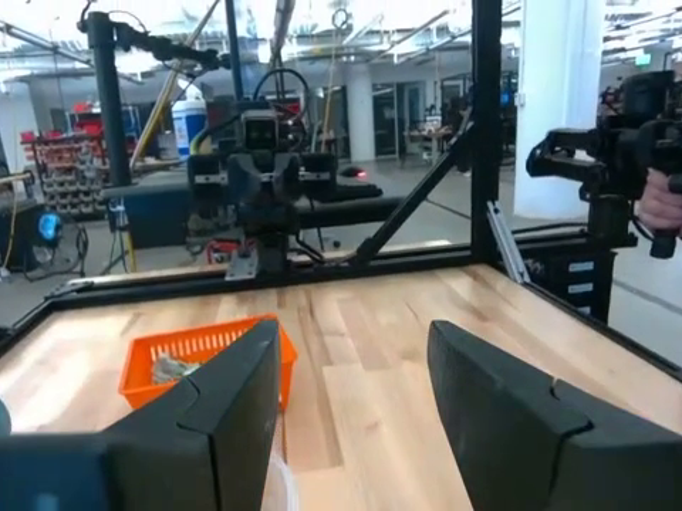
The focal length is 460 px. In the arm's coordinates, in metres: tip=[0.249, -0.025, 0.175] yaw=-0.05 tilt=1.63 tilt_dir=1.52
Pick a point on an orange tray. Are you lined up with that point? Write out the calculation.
Orange tray: at (193, 345)
Spot straight below the gripper: below the picture
Offset right in the picture ≈ -0.150 m
Offset up in the picture ≈ 0.340 m
Picture right, in the arm's axes = (cos(yaw), sin(yaw)) = (cos(-0.05), sin(-0.05)) = (0.999, -0.050)
Picture up, in the arm's axes = (-sin(yaw), cos(yaw)) = (0.050, 0.999)
Move = offset right × picture right + offset up × picture up = -0.150 × (0.999, -0.050) + 0.340 × (0.050, 0.999) = (-0.133, 0.347) m
Goal = tip + move = (0.249, -0.025) + (-0.133, 0.347) = (0.116, 0.322) m
Length of the move = √((-0.133)² + 0.347²) = 0.372 m
Lined up (within 0.02 m)? 0.372 ≥ 0.02, so no
